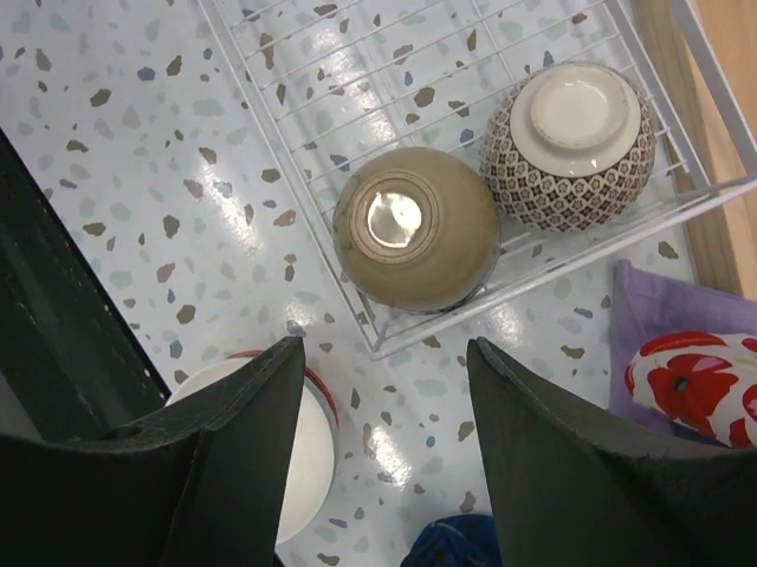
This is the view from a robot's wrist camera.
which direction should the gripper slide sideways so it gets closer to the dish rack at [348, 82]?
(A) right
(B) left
(B)

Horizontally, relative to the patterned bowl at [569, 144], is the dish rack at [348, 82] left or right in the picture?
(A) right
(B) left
(B)

